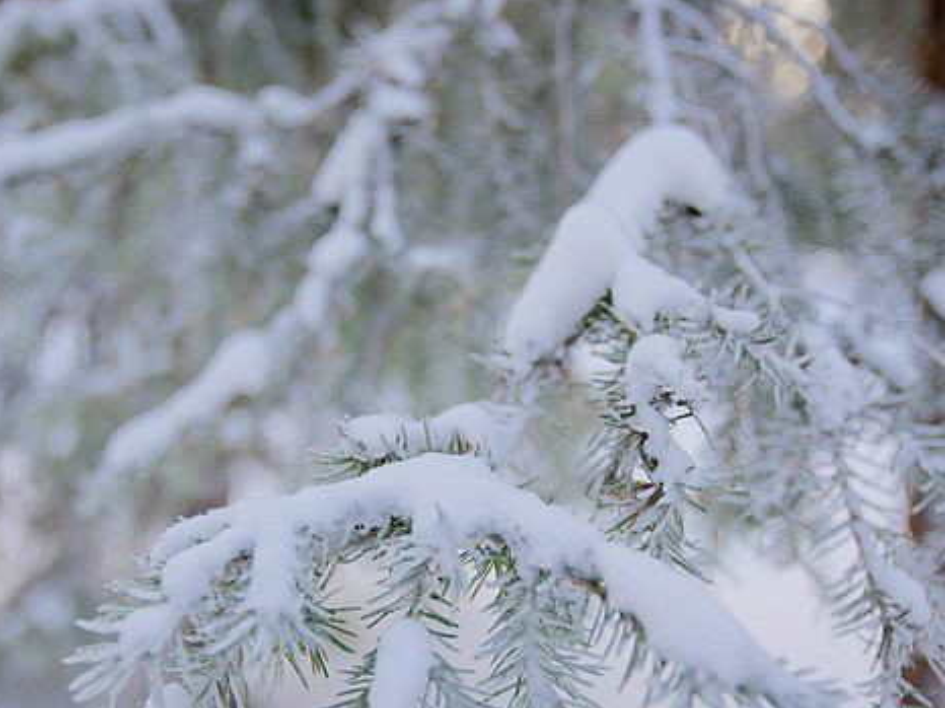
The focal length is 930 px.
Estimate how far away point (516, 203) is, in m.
0.569
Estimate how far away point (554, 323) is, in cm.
33.5
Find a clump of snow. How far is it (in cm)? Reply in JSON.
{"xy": [110, 134], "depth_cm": 55.9}
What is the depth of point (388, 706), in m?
0.254
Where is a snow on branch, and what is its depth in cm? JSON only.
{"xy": [420, 544], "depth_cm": 26.1}
